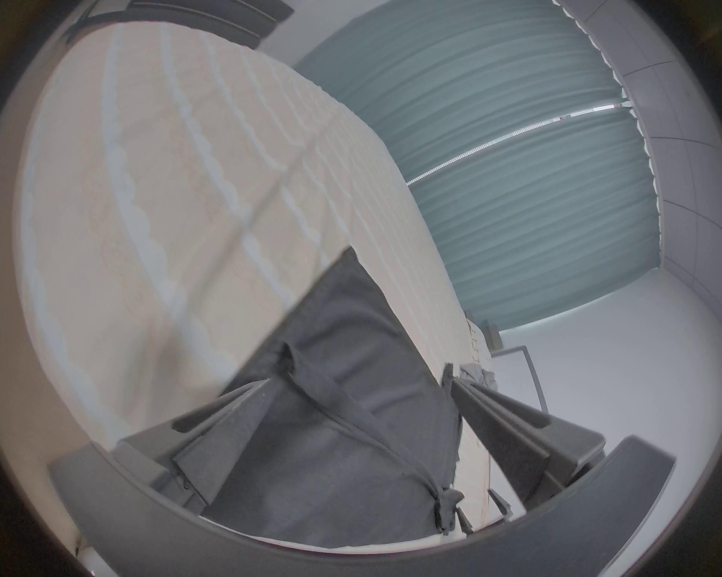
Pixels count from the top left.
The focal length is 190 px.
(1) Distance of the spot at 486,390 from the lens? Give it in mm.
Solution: 72 mm.
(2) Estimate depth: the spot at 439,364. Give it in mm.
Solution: 485 mm.
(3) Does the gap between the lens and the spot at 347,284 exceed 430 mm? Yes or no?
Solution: No.
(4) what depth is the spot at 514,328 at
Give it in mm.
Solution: 1683 mm.
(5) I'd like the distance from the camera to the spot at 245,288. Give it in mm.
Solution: 133 mm.
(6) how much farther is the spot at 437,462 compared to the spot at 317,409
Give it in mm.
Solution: 161 mm.
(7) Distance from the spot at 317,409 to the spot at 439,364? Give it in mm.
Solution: 438 mm.
